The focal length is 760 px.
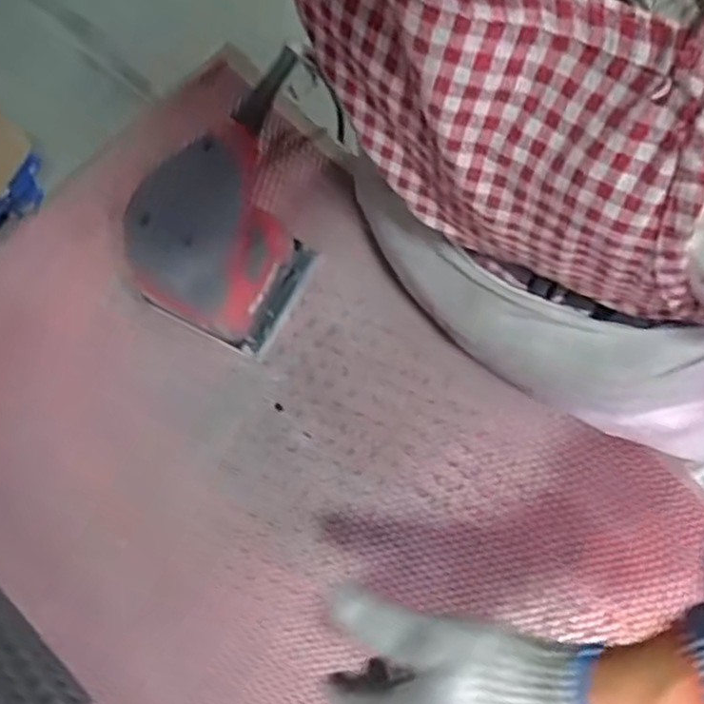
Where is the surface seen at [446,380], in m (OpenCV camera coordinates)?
(0.075, 0.023, 0.596)

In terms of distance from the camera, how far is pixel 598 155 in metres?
0.236

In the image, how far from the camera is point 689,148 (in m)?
0.210

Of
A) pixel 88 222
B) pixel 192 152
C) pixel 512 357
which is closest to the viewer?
pixel 512 357

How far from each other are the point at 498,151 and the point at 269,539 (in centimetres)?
38.3

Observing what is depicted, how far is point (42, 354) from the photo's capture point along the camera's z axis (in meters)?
0.637

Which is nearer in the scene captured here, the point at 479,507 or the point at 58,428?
the point at 479,507

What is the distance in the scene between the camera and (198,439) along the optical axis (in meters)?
0.605

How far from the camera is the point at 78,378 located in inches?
24.88

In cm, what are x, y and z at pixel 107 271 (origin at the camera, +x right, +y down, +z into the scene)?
(-20.3, -6.5, 65.9)

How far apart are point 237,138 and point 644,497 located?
15.21 inches

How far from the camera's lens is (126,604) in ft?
1.877

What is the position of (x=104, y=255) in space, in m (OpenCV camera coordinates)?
(-0.203, -0.078, 0.655)

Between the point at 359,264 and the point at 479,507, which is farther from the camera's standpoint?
the point at 359,264

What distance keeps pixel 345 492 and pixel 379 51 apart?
0.363 metres

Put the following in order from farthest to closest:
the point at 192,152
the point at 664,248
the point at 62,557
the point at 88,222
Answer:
the point at 88,222
the point at 62,557
the point at 192,152
the point at 664,248

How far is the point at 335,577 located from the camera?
0.559 meters

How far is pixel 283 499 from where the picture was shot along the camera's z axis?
57.9 cm

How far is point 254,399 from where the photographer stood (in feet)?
1.989

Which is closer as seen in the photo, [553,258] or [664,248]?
[664,248]

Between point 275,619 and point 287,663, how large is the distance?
3.3 centimetres

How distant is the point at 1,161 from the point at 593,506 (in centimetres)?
123.6

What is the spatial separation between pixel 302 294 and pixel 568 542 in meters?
0.283
